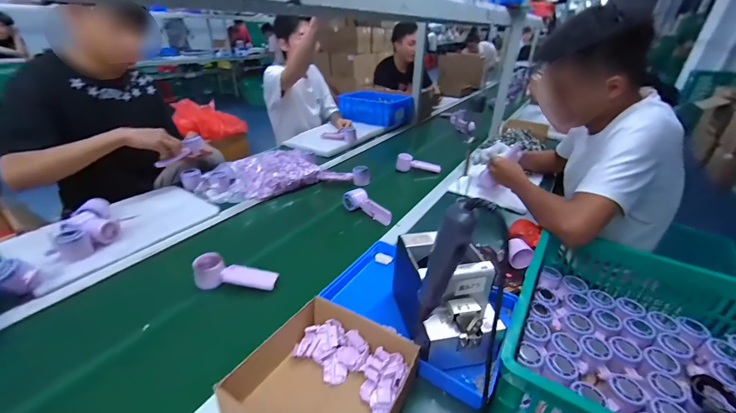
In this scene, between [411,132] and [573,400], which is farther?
[411,132]

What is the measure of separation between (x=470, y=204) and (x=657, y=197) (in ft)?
2.331

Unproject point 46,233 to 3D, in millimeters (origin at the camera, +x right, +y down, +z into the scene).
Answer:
(-745, 63, 726)

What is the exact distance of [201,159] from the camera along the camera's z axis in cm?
108.0

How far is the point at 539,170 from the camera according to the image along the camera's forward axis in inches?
45.03

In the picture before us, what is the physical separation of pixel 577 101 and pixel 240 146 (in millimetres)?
1395

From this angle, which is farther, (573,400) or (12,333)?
(12,333)

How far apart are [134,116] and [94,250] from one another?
0.564 meters

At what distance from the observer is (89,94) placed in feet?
3.035

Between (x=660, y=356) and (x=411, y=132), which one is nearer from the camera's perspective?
(x=660, y=356)

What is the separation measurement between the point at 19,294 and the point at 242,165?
61.4cm

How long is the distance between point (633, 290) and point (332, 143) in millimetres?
1080

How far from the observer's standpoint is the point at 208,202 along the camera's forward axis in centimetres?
88.4

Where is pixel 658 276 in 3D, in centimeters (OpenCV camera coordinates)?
(62.4, 15.1, 67.1)

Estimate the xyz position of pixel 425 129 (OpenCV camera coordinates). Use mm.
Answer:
(306, -414, 1670)

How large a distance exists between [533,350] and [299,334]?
44.3 cm

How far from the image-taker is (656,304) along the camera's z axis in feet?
2.204

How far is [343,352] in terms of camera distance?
50.5cm

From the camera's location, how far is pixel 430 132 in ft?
5.325

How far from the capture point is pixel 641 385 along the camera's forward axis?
553 mm

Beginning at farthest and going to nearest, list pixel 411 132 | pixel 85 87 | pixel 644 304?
pixel 411 132 > pixel 85 87 > pixel 644 304

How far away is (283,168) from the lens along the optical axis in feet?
3.483

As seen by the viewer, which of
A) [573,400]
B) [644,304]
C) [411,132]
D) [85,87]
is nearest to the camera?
[573,400]
